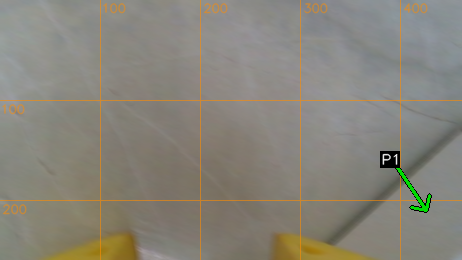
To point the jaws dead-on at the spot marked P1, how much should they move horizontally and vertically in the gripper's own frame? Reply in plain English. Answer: 70 mm right and 6 mm up in the gripper's own frame.
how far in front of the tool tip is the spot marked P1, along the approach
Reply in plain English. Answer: Around 10 mm to go.
